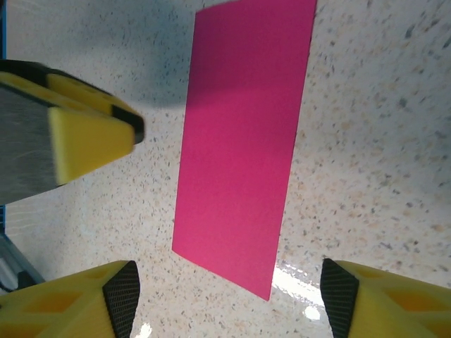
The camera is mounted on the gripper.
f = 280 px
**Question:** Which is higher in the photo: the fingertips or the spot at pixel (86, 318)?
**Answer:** the fingertips

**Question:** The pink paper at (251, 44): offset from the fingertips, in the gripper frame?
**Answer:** right: 14 mm, up: 68 mm and forward: 130 mm

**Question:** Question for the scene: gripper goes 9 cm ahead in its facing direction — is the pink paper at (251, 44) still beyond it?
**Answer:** yep

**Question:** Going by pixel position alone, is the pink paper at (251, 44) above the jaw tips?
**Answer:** yep

